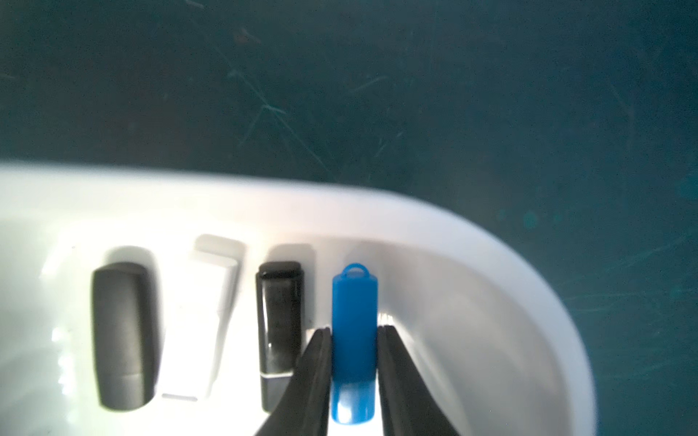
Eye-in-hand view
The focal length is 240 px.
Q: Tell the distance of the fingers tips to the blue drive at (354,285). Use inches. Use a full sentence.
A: The blue drive at (354,285) lies roughly 1.1 inches from the fingertips.
